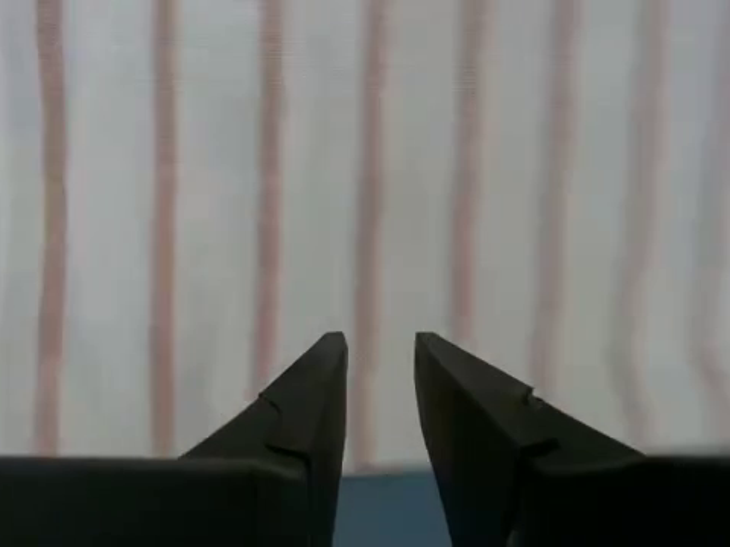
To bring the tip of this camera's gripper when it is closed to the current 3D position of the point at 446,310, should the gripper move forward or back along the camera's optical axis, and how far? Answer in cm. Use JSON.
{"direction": "forward", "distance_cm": 7.1}

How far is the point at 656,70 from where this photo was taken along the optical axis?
19.3 centimetres

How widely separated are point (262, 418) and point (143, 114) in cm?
12.7

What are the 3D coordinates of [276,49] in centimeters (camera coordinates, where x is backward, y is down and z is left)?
(-16.3, -7.5, 3.0)

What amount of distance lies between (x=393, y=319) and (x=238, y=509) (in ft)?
0.467

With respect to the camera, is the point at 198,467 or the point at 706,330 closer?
the point at 198,467

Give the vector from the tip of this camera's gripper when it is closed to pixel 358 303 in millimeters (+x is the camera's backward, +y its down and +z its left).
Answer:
(-63, -10, 6)

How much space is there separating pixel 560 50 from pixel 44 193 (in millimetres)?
185

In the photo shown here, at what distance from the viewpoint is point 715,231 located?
0.204 metres

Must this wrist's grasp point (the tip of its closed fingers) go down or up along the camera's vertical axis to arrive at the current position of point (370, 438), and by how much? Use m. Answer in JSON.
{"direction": "down", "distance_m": 0.039}

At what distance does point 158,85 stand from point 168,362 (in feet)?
0.298

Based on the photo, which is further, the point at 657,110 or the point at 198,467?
the point at 657,110

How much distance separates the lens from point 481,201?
181mm

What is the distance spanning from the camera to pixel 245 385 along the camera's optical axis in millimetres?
166

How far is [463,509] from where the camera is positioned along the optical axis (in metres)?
0.079

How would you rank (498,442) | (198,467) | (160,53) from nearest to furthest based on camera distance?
1. (198,467)
2. (498,442)
3. (160,53)

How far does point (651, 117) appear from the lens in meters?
0.194

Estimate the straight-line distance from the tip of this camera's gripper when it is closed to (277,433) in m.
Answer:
0.049

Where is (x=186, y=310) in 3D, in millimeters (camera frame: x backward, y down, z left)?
(-161, 12, 60)

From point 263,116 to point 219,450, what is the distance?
12.9 centimetres

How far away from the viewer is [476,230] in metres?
0.182

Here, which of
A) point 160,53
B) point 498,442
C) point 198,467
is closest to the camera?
point 198,467

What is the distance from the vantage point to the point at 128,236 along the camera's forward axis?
0.156m

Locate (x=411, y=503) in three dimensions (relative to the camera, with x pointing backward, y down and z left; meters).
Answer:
(-0.181, 0.085, -0.017)

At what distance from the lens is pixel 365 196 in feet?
0.564

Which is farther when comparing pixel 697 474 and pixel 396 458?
pixel 396 458

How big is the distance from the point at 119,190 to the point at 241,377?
0.074 m
